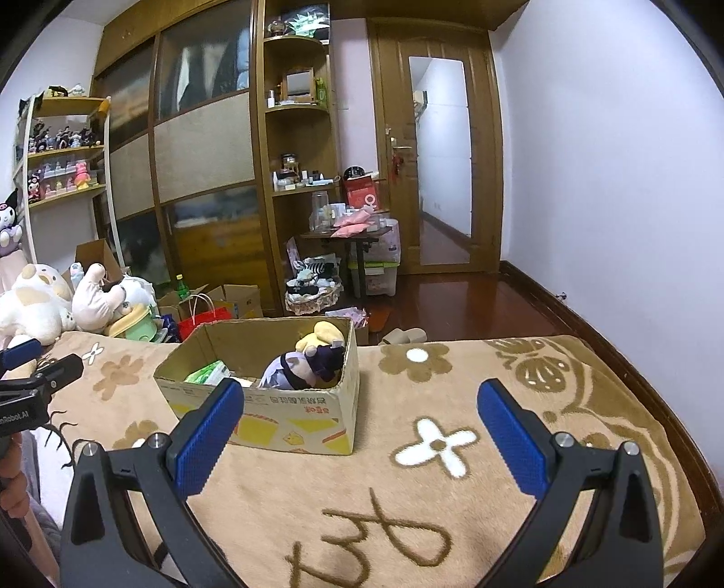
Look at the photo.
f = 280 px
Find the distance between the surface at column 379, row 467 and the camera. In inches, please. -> About 10.8 inches.
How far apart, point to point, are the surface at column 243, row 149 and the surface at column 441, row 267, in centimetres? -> About 157.7 centimetres.
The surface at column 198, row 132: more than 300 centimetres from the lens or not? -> Nope.
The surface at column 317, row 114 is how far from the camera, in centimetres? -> About 126.0 centimetres.
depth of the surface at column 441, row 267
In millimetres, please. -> About 2050 millimetres.
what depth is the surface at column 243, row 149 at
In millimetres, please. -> About 1144 millimetres.
